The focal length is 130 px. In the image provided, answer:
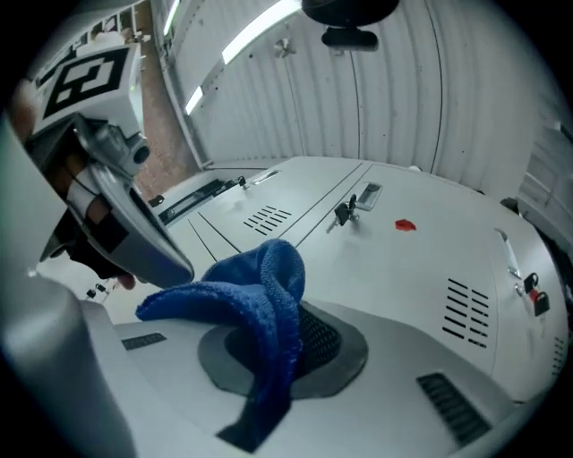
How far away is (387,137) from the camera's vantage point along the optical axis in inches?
39.21

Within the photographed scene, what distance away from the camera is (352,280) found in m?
0.124

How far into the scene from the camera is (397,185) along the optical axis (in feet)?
0.775

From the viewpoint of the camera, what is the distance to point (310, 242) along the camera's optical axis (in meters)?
0.173

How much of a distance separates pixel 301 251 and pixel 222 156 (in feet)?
13.574

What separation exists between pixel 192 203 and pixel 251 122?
2.126 meters

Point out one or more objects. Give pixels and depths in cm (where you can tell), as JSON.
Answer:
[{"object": "locker doors", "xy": [422, 246]}, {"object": "red tag", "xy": [405, 225], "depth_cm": 15.7}, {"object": "cloth", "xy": [254, 309]}]

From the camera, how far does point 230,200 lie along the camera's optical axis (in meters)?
0.324

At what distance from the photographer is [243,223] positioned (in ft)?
0.773

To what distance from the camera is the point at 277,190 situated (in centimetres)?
31.0

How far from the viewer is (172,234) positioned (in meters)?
0.265

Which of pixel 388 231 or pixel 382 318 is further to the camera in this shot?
pixel 388 231

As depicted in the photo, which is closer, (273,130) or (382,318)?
(382,318)

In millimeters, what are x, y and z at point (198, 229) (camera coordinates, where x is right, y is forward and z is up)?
(-188, 255, -2)

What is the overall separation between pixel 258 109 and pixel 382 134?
6.084ft

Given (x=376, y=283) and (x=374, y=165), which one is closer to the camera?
(x=376, y=283)

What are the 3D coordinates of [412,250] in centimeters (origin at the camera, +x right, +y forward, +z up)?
(15.0, 12.8, -2.7)

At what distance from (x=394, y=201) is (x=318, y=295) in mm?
209
